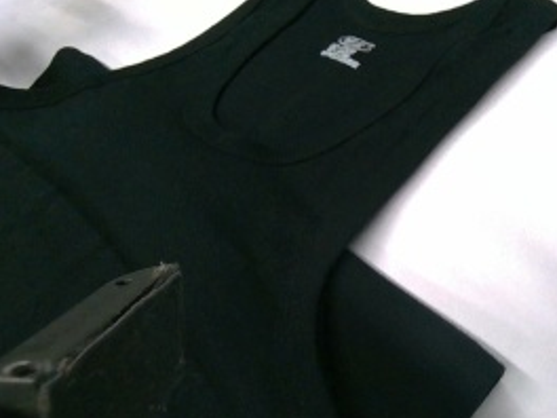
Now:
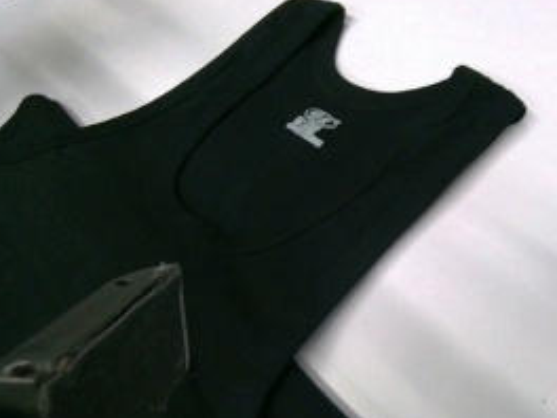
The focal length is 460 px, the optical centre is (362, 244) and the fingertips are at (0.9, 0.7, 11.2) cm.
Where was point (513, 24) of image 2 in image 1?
out of view
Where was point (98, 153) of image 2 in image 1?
[133, 89]
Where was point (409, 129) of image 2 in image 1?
[447, 42]
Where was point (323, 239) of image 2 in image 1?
[369, 144]
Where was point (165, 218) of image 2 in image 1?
[206, 139]
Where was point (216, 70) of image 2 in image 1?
[246, 12]
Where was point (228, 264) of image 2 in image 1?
[275, 173]
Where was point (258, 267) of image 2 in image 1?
[305, 172]
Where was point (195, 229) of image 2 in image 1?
[237, 146]
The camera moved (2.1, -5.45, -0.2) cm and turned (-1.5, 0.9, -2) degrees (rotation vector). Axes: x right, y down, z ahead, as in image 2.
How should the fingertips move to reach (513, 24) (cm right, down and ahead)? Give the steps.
In image 1: out of view, so can't triangulate
Depth ≈ 29.4 cm
Right of the camera = (x - centre x) × depth / focal length = (513 - 362) × 29.4 / 460 = 9.7 cm
Down from the camera = (y - centre y) × depth / focal length = (24 - 244) × 29.4 / 460 = -14.1 cm
From the fingertips = (right, down, depth) - fingertips = (9.7, -14.1, 29.4) - (0.9, 0.7, 11.2) = (8.8, -14.8, 18.2) cm
If I closed now, would that point be between the fingertips? no
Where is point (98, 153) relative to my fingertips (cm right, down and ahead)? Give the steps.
In image 1: (133, 89)
Lens distortion: small
Without the rotation = (133, 89) rotated by (1.5, -0.9, 2) degrees = (128, 66)
Shift in y = 66 - 153 = -87 px
Pixels from centre = 66 - 244 = -178 px
Depth = (focal length × move down - pixels from centre × move ahead) / shift = (460 × (-5.45) - (-178) × (-0.2)) / (-87) = (-2507 - 35.6) / (-87) = -2542.6 / (-87) = 29.2 cm
Right of the camera ≈ -16.9 cm
Down from the camera ≈ -5.9 cm
From the fingertips = (right, down, depth) - fingertips = (-16.9, -5.9, 29.2) - (0.9, 0.7, 11.2) = (-17.8, -6.6, 18.0) cm
If I closed now, would that point be between the fingertips? no
